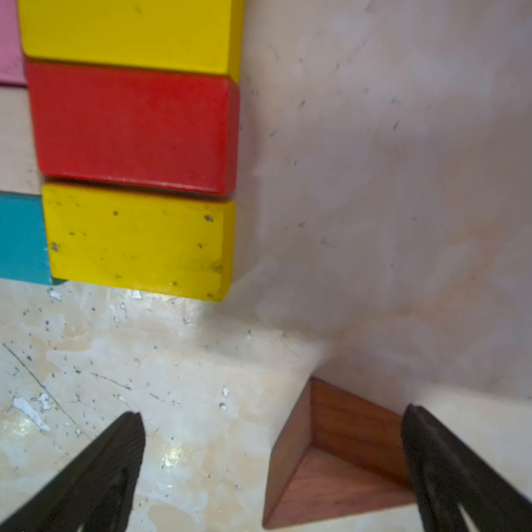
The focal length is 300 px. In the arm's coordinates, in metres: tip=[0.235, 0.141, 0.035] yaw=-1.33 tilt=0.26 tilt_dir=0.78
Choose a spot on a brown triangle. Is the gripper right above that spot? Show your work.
Brown triangle: pixel (335, 460)
Going straight down, the gripper lands at: (282, 369)
Error right in the picture ~ 0.020 m
Error up in the picture ~ -0.010 m
Picture right, in the arm's axes = (cos(yaw), sin(yaw)) = (cos(-1.33), sin(-1.33)) = (0.238, -0.971)
Picture up, in the arm's axes = (-sin(yaw), cos(yaw)) = (0.971, 0.238)
Move = error right * picture right + error up * picture up = 0.020 * (0.238, -0.971) + (-0.010) * (0.971, 0.238) = (-0.005, -0.022) m
Target = tip + move = (0.235, 0.141) + (-0.005, -0.022) = (0.230, 0.119) m
Distance to move = sqrt((-0.005)**2 + (-0.022)**2) = 0.023 m
Lined up (within 0.02 m)? 0.023 >= 0.02, so no
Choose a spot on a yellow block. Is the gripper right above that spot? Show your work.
Yellow block: pixel (137, 240)
Going straight down, the gripper lands at: (282, 369)
Error right in the picture ~ -0.047 m
Error up in the picture ~ 0.053 m
Picture right, in the arm's axes = (cos(yaw), sin(yaw)) = (cos(-1.33), sin(-1.33)) = (0.238, -0.971)
Picture up, in the arm's axes = (-sin(yaw), cos(yaw)) = (0.971, 0.238)
Move = error right * picture right + error up * picture up = -0.047 * (0.238, -0.971) + 0.053 * (0.971, 0.238) = (0.040, 0.058) m
Target = tip + move = (0.235, 0.141) + (0.040, 0.058) = (0.275, 0.199) m
Distance to move = sqrt(0.040**2 + 0.058**2) = 0.070 m
Lined up (within 0.02 m)? 0.070 >= 0.02, so no
